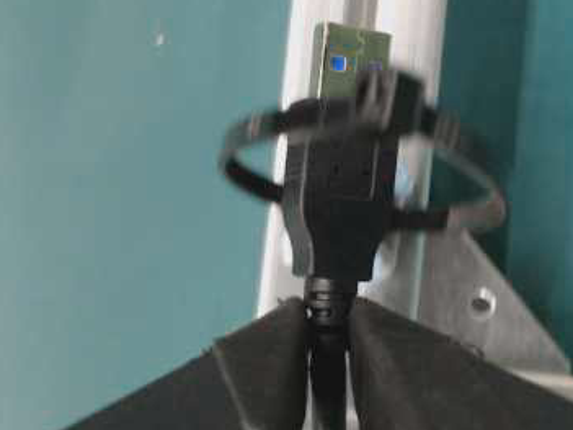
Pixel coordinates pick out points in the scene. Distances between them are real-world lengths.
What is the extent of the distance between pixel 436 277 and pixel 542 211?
0.139ft

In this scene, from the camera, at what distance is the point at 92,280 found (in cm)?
22.1

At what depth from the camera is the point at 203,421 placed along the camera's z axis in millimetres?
93

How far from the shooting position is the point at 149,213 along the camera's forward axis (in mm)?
224

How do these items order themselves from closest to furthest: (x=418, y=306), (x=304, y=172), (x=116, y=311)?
(x=304, y=172) → (x=418, y=306) → (x=116, y=311)

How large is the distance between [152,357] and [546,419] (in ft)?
0.44

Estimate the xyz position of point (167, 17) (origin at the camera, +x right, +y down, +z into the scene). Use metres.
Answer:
(-0.026, -0.043, 0.235)

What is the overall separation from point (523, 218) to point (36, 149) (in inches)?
4.09

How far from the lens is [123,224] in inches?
8.82

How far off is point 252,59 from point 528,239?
70 mm

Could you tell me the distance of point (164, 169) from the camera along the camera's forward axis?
22.7 centimetres

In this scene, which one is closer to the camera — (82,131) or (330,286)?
(330,286)

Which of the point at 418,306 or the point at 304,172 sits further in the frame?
the point at 418,306

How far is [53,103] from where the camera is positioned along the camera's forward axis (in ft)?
0.76

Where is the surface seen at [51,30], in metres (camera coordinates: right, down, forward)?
(-0.051, -0.040, 0.234)

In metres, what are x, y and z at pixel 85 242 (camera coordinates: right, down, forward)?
(-0.042, 0.006, 0.223)

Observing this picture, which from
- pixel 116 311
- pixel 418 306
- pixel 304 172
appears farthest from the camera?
pixel 116 311

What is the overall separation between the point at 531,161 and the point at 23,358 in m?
0.11

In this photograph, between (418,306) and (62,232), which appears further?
(62,232)

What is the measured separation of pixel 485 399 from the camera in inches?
3.86

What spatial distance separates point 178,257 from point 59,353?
0.03 meters

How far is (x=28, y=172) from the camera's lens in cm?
22.7

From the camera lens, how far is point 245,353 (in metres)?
0.12
